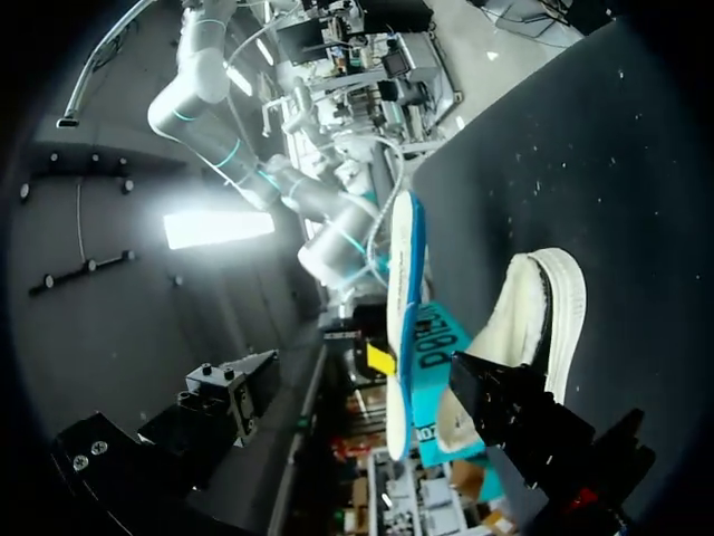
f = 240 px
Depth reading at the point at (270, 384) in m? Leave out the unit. 0.09
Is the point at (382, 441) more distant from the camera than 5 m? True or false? False
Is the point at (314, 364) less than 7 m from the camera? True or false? True
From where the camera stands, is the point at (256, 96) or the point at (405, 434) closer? point at (405, 434)
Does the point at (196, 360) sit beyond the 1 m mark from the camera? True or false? True
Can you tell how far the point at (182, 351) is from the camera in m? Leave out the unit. 1.95
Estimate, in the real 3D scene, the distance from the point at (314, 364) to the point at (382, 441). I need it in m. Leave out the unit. 2.64
